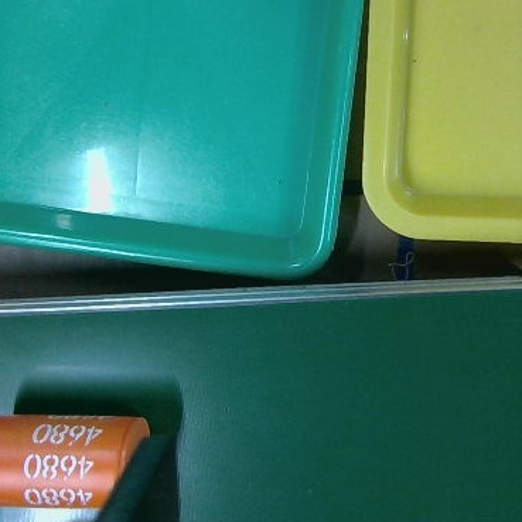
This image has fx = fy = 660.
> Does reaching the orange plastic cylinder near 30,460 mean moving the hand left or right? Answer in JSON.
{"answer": "left"}
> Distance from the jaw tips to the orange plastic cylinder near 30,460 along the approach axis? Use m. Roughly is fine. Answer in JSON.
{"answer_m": 0.16}
